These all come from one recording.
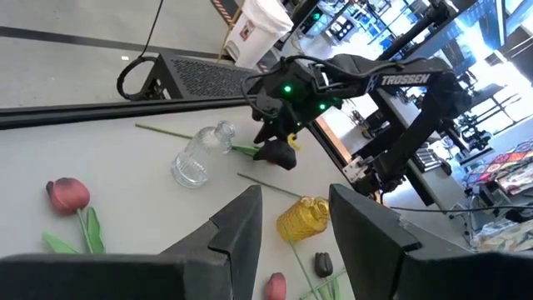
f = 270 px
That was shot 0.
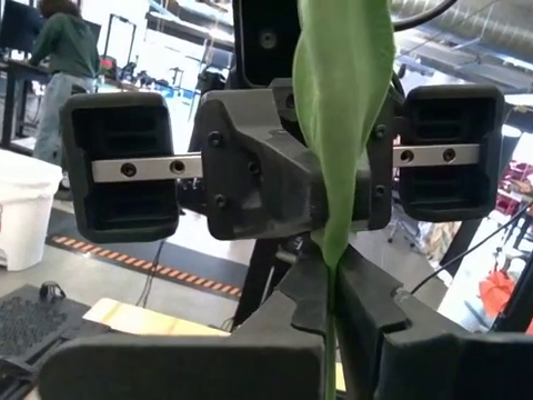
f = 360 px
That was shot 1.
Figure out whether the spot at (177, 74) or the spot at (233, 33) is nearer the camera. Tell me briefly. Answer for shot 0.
The spot at (177, 74), it seems.
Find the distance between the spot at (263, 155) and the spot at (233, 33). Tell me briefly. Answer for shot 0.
approx 7.3 feet
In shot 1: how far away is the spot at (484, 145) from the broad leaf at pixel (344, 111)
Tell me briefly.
Straight line: 0.4 feet.
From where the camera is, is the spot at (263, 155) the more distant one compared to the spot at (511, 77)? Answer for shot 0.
no
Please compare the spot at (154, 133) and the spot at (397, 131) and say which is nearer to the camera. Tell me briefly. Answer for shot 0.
The spot at (154, 133), it seems.
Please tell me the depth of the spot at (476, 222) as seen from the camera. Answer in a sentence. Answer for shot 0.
It's 13.9 feet away.
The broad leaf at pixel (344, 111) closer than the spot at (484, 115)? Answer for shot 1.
yes
